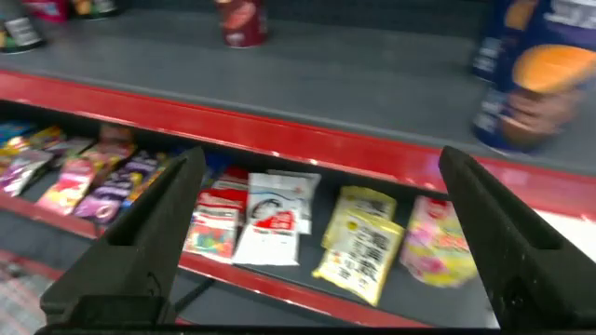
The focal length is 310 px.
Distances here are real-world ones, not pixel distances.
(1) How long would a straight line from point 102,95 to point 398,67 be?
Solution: Looks like 37.7 cm.
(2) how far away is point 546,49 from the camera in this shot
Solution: 21.6 cm from the camera.
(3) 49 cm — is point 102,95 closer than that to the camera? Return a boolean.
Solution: true
